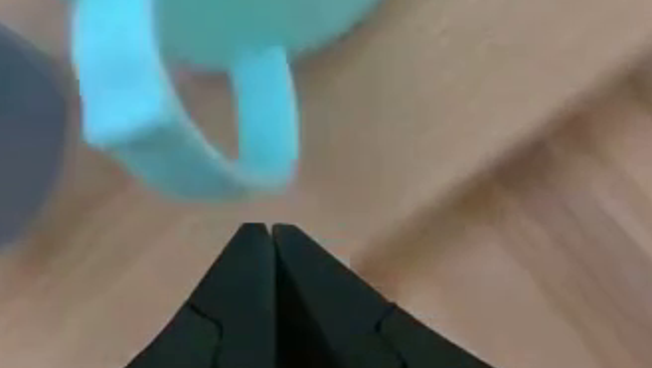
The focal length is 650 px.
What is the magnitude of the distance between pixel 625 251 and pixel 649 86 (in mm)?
43

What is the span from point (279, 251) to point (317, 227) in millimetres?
64

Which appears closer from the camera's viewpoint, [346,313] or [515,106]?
[346,313]

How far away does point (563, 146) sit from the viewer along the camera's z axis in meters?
0.184

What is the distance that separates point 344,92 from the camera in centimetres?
16.1

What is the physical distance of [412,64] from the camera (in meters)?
0.157

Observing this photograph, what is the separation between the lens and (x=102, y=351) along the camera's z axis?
0.554 ft

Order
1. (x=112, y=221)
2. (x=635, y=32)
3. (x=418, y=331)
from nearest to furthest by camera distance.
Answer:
(x=418, y=331)
(x=635, y=32)
(x=112, y=221)

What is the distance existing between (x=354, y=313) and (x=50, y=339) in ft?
0.431

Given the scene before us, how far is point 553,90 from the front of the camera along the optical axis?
14.7 centimetres

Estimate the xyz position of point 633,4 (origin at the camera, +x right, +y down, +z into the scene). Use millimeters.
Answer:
(64, -38, 145)

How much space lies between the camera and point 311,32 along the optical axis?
0.451ft

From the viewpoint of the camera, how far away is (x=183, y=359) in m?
0.062

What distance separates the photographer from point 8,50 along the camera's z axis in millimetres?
158

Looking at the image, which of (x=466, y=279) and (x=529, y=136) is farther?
(x=466, y=279)

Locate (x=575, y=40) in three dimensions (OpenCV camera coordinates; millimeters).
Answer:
(53, -31, 147)

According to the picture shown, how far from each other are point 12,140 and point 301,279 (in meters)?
0.106

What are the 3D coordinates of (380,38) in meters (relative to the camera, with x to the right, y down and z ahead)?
(0.013, -0.036, 0.161)

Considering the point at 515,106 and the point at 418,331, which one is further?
the point at 515,106

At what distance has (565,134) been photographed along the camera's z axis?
185mm

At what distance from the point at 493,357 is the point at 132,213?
0.340 ft

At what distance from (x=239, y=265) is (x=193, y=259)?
3.23 inches

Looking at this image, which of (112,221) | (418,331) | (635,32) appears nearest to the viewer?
(418,331)
